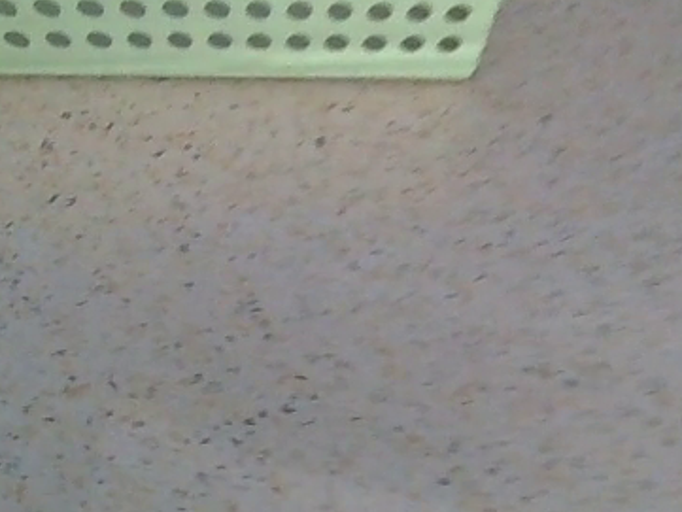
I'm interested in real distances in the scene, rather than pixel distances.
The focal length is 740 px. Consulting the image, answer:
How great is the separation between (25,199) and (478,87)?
0.185 meters

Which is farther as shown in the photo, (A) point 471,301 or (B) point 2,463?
(A) point 471,301

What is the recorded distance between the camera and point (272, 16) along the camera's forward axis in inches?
10.66

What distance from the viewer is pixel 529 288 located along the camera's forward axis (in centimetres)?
26.2

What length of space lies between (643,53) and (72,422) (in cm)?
28.3

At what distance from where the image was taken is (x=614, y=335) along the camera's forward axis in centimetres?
25.4

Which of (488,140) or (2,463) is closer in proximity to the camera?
(2,463)

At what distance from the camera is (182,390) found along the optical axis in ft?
0.759

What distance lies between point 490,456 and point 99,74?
0.672ft

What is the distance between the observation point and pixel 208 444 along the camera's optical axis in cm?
22.3

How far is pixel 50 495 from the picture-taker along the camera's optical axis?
0.211 metres

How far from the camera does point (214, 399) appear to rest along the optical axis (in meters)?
0.231

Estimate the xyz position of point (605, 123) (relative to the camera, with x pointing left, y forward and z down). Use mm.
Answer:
(-111, 307, -55)

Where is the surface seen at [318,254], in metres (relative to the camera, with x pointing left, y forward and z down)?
(0.008, 0.262, -0.001)

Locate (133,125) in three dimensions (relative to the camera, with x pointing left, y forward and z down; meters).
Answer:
(0.080, 0.285, -0.050)

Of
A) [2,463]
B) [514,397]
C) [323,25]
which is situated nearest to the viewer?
[2,463]

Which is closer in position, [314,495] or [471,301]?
[314,495]

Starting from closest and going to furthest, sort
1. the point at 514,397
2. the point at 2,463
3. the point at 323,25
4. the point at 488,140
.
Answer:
the point at 2,463 < the point at 514,397 < the point at 323,25 < the point at 488,140

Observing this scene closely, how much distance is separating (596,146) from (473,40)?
0.067 meters

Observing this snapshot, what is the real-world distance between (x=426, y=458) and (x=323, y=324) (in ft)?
0.181

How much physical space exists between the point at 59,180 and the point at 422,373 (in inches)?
5.83

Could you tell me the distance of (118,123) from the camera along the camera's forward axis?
28.5 cm

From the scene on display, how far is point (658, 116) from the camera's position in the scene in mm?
312
